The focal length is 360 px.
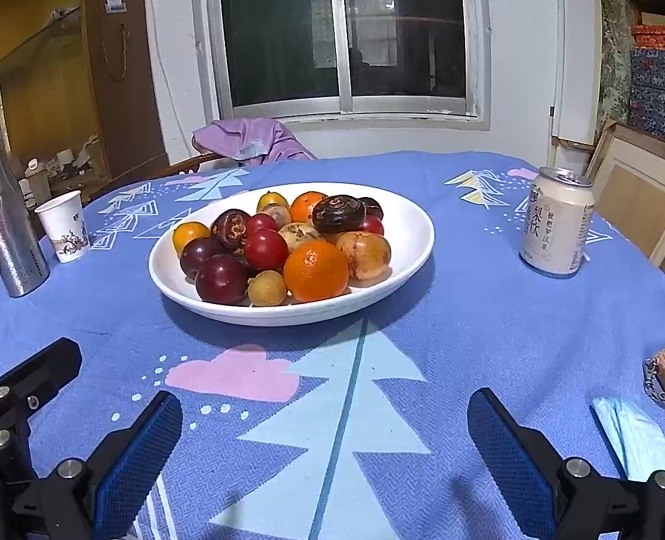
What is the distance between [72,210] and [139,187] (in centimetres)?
28.5

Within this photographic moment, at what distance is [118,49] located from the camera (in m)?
0.985

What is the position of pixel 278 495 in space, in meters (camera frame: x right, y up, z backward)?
(-0.026, -0.108, -0.147)

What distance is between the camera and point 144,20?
1095mm

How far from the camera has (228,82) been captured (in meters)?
1.418

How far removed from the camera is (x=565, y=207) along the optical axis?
256 mm

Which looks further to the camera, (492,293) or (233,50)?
(233,50)

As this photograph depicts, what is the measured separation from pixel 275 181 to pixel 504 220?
34.0cm

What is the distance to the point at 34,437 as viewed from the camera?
6.39 inches

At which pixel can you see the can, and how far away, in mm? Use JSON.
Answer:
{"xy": [557, 222], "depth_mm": 266}

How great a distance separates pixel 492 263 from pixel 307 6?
147.4 cm

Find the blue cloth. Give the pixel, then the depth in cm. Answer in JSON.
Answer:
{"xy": [440, 315], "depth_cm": 25.8}

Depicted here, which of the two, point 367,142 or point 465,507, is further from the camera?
point 367,142

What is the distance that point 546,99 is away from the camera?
1170 millimetres

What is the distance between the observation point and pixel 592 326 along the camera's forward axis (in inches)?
8.75

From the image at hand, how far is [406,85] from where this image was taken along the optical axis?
1371 millimetres

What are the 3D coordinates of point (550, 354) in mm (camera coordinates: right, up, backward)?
(150, -56, -209)

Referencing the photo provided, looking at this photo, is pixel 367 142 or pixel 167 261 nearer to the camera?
pixel 167 261

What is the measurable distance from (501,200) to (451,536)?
0.428 m
